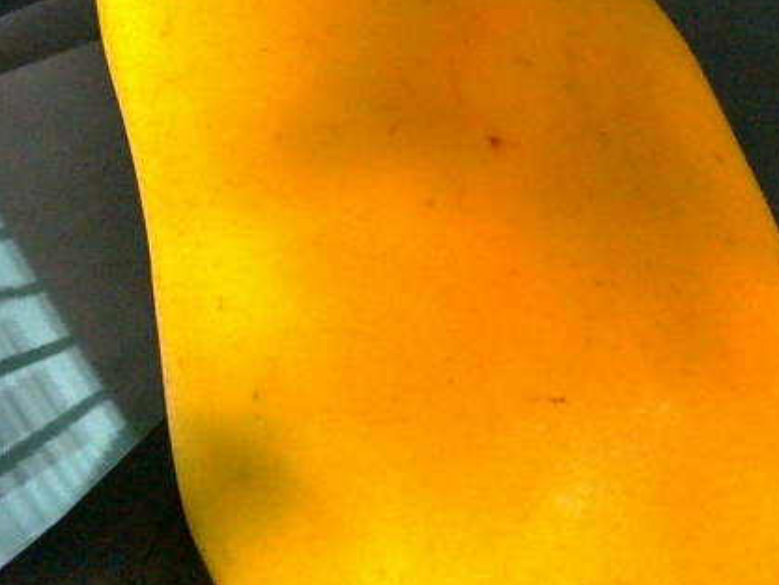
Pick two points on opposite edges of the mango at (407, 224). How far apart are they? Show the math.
Physical size ≈ 5.9 cm
Edge pixels: (153, 268), (745, 166)
Apparent size = √((745 - 153)² + (268 - 166)²) = 601 px
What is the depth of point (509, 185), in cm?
6.3
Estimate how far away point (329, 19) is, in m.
0.065
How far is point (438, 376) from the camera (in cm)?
6.0
